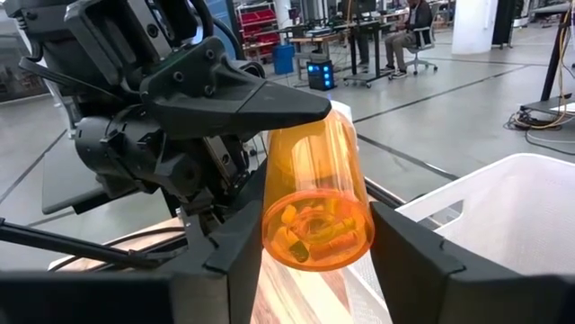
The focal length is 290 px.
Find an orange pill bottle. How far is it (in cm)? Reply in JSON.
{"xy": [316, 221], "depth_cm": 9.6}
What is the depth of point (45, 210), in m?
0.78
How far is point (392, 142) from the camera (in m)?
3.10
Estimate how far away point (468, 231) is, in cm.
37.2
